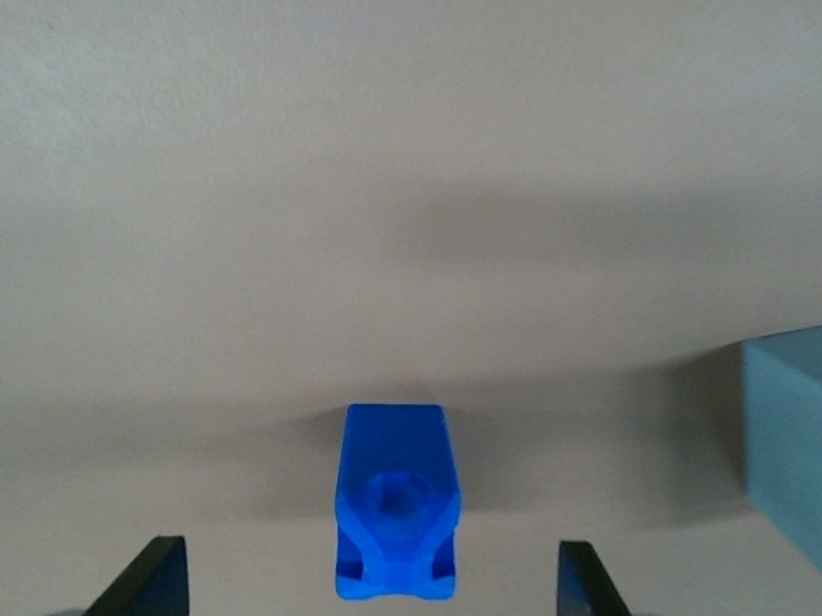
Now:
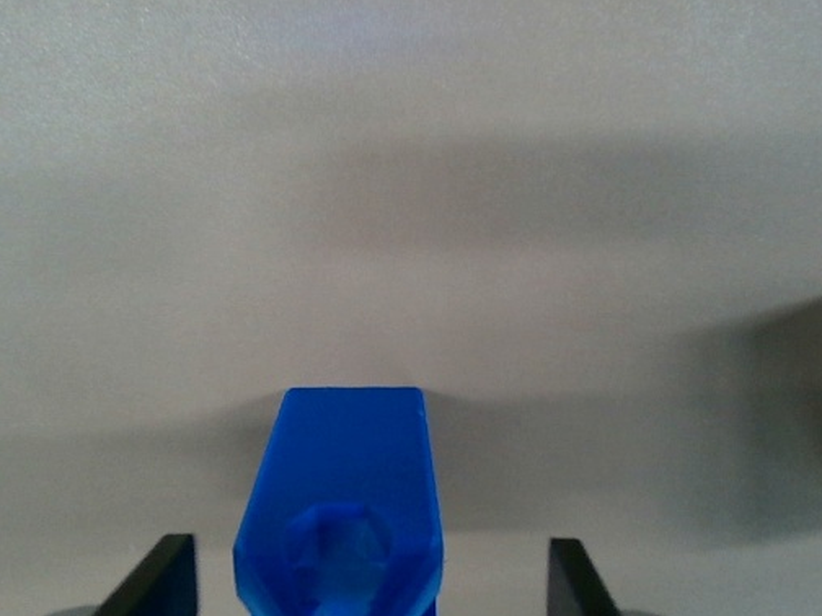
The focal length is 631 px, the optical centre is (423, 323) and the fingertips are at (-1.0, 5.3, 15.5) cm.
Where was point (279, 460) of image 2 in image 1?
[355, 448]
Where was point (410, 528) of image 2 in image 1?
[440, 487]
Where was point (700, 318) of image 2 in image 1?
[634, 359]
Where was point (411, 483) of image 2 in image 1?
[439, 463]
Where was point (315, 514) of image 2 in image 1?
[381, 478]
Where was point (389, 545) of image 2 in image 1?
[427, 497]
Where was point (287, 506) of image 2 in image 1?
[366, 473]
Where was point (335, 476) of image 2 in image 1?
[392, 458]
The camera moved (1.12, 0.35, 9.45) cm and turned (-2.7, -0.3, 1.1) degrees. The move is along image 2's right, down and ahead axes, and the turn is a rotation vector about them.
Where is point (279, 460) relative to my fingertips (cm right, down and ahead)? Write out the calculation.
Same point in image 1: (355, 448)
Lens distortion: small
Without the rotation = (355, 448) rotated by (2.7, 0.3, -1.1) degrees = (361, 419)
Shift in x = 361 - 279 = 82 px
Pixels from centre = 361 - 423 = -62 px
Depth = (focal length · move right - pixels from centre · move ahead) / shift = (631 · 1.12 - (-62) · 9.45) / 82 = (706.72 - (-585.9)) / 82 = 1292.62 / 82 = 15.8 cm
Right of the camera = (x - centre x) · depth / focal length = (279 - 423) · 15.8 / 631 = -3.6 cm
Down from the camera = (y - centre y) · depth / focal length = (460 - 323) · 15.8 / 631 = 3.4 cm
From the fingertips = (right, down, depth) - fingertips = (-3.6, 3.4, 15.8) - (-1.0, 5.3, 15.5) = (-2.6, -1.9, 0.3) cm
Is that point where the fingertips would close? no
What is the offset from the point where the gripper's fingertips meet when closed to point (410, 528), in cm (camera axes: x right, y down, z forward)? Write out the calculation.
Same point in image 1: (440, 487)
Lens distortion: small
Without the rotation = (440, 487) rotated by (2.7, 0.3, -1.1) degrees = (446, 455)
Shift in y = 455 - 528 = -73 px
Pixels from centre = 455 - 323 = 132 px
Depth = (focal length · move down - pixels from centre · move ahead) / shift = (631 · 0.35 - 132 · 9.45) / (-73) = (220.85 - 1247.4) / (-73) = -1026.55 / (-73) = 14.1 cm
Right of the camera = (x - centre x) · depth / focal length = (410 - 423) · 14.1 / 631 = -0.3 cm
Down from the camera = (y - centre y) · depth / focal length = (528 - 323) · 14.1 / 631 = 4.6 cm
From the fingertips = (right, down, depth) - fingertips = (-0.3, 4.6, 14.1) - (-1.0, 5.3, 15.5) = (0.7, -0.7, -1.4) cm
Is that point where the fingertips would close? yes
